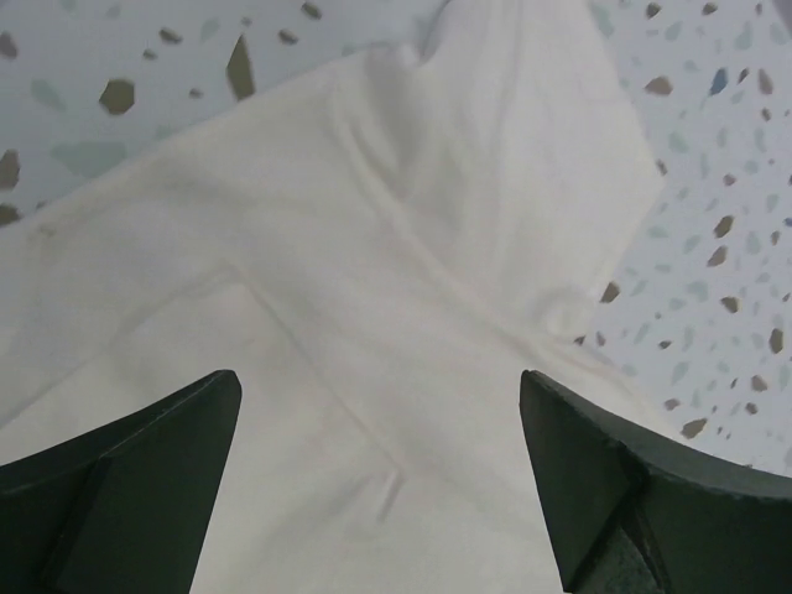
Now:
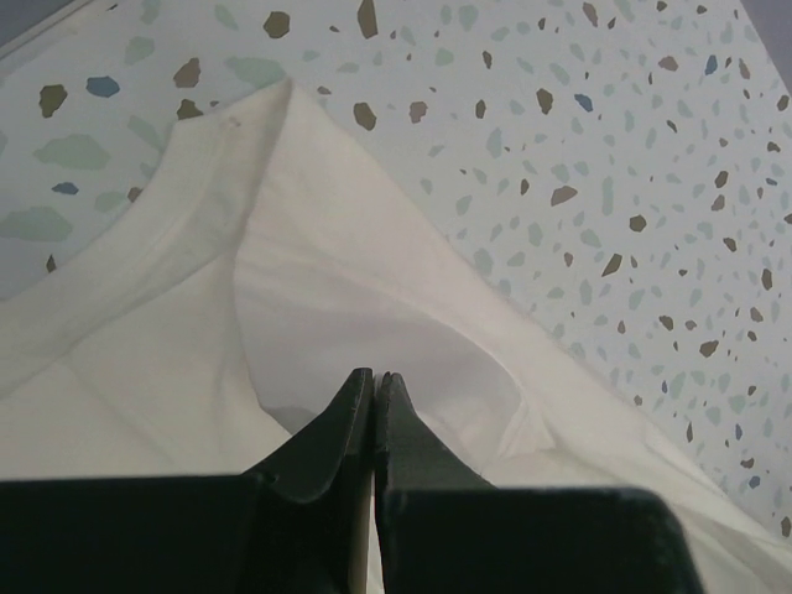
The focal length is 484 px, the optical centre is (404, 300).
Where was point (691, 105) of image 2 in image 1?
[688, 137]
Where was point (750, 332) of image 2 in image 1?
[749, 404]
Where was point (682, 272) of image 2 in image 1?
[664, 345]
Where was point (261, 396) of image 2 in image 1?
hidden
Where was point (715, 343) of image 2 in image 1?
[703, 421]
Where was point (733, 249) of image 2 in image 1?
[733, 310]
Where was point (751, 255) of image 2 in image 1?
[758, 315]
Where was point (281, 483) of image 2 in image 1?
on the gripper
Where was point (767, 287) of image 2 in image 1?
[776, 350]
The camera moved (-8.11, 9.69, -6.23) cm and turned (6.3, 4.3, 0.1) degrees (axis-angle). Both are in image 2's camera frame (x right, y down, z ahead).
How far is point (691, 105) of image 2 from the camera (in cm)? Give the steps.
Same point in image 1: (688, 137)
Lens distortion: small
With the camera's turn undone = (688, 137) rotated by (-6.3, -4.3, -0.1) degrees = (634, 199)
Parallax in y = 199 - 105 = 94 px
Pixels from centre = 199 - 300 = -101 px
Depth = (focal length · move down - pixels from centre · move ahead) / parallax = (484 · 9.69 - (-101) · (-6.23)) / 94 = (4689.96 - 629.23) / 94 = 4060.73 / 94 = 43.2 cm
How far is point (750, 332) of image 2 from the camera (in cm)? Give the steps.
Same point in image 1: (749, 404)
Lens distortion: small
With the camera's turn undone = (749, 404) rotated by (-6.3, -4.3, -0.1) degrees = (706, 454)
Parallax in y = 454 - 332 = 122 px
Pixels from centre = 454 - 300 = 154 px
Depth = (focal length · move down - pixels from centre · move ahead) / parallax = (484 · 9.69 - 154 · (-6.23)) / 122 = (4689.96 - (-959.42)) / 122 = 5649.38 / 122 = 46.3 cm
